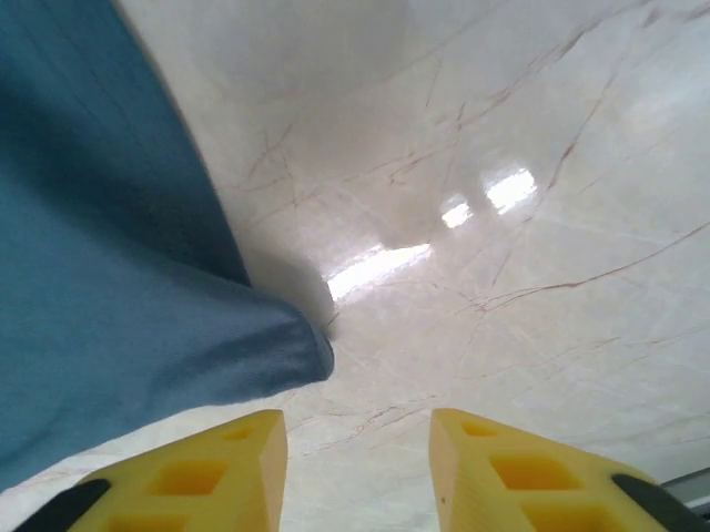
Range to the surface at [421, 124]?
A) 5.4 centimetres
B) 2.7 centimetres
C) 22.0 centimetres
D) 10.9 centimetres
D) 10.9 centimetres
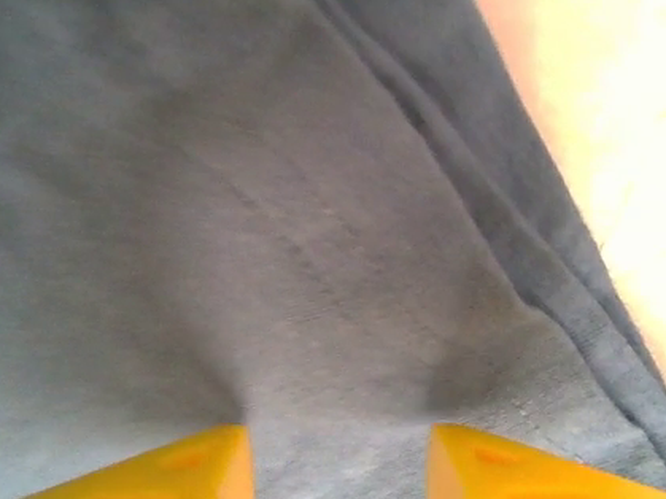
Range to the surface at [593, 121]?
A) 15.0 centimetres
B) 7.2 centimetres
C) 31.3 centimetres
B) 7.2 centimetres
